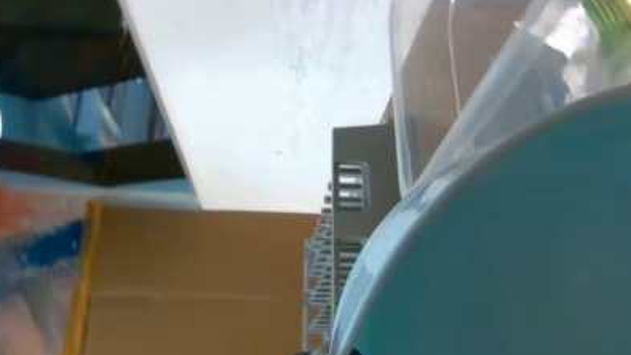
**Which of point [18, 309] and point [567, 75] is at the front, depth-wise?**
point [567, 75]

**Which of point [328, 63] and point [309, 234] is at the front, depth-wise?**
point [328, 63]

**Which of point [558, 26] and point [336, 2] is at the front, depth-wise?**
point [558, 26]

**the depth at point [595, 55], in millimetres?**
188

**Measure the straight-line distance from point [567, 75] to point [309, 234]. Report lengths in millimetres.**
1106

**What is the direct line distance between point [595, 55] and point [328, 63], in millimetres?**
539

